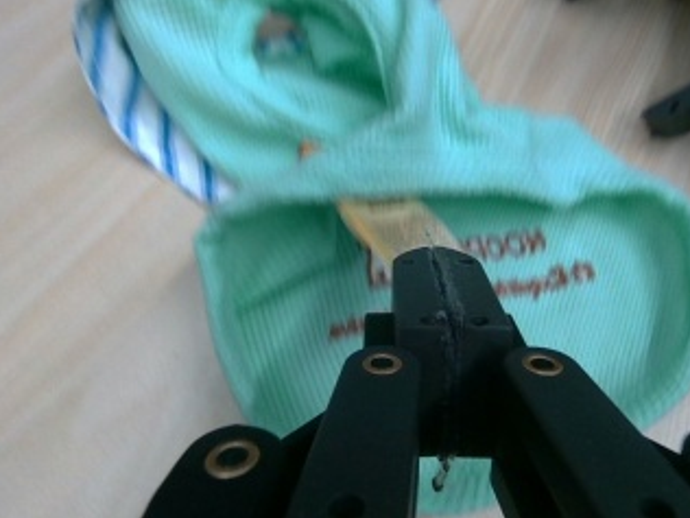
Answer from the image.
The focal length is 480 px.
**Question:** Depth to the spot at pixel <302, 241>, please. Answer in centimetres. No need to be exact. Tell me briefly.
**Answer:** Close to 16 centimetres.

**Question:** Which sits further from the lens, the spot at pixel <22, 477> or the spot at pixel <669, 237>? Answer in a sentence.
**Answer:** The spot at pixel <669, 237> lies farther out.

**Question:** Camera-to-spot at pixel <77, 230> range? Answer in centimetres. No need to be exact. Answer in a sentence.
**Answer:** I'd say 18 centimetres.

**Question:** Less than 20 centimetres between the lens and the spot at pixel <217, 313>?
**Answer:** Yes.

**Question:** Please tell me the depth of the spot at pixel <527, 81> as seen from the camera. Answer in centimetres. No need to be exact. Answer in a sentence.
**Answer:** It's roughly 21 centimetres from the lens.

**Question:** Give an estimate of the distance between the spot at pixel <527, 81> and the spot at pixel <669, 237>. Answer in centimetres. No need to be exact. Tell me briefly.
**Answer:** 9 centimetres

